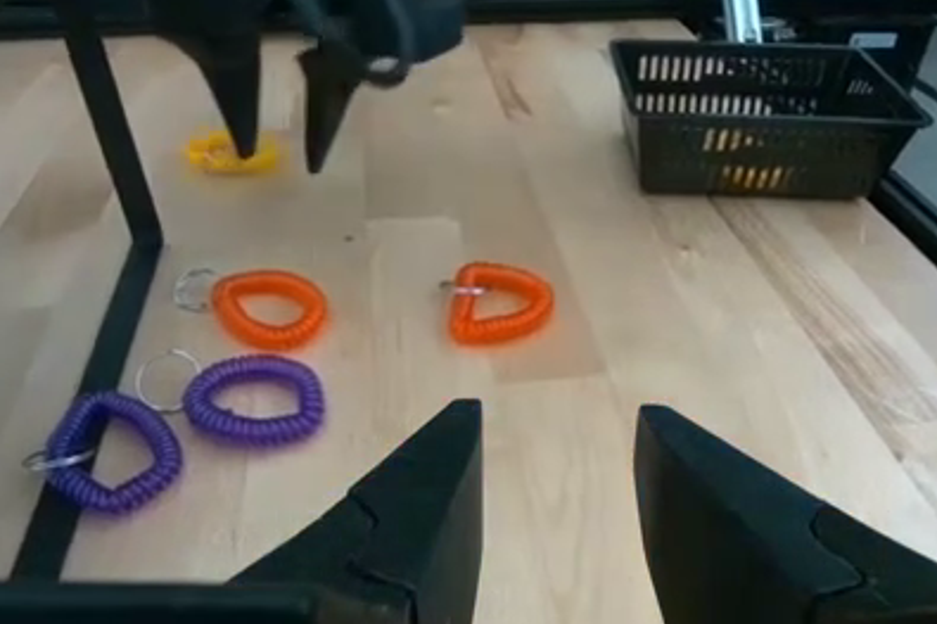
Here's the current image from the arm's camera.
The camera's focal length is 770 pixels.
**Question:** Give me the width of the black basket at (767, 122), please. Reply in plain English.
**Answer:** My estimate is 0.15 m.

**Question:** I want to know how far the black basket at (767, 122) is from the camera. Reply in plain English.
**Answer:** The camera is 0.39 m from the black basket at (767, 122).

